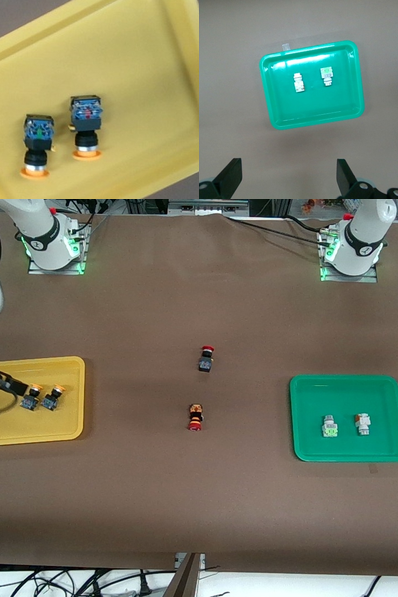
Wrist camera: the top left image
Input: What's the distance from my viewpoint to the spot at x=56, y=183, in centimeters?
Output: roughly 45.1 centimeters
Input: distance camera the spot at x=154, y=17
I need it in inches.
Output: roughly 17.1 inches
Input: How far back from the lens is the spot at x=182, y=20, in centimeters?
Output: roughly 42.9 centimeters
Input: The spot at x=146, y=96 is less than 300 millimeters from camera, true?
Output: no
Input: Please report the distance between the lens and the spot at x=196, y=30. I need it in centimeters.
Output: roughly 42.5 centimeters
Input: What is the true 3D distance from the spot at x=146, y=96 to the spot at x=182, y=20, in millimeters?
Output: roughly 99 millimeters
